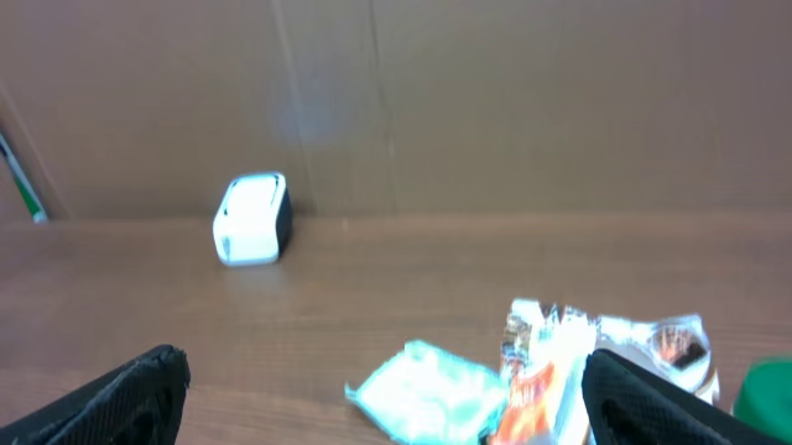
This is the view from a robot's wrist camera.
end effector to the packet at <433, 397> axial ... 5.4 in
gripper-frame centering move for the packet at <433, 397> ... 1.1 in to the right and 6.5 in down
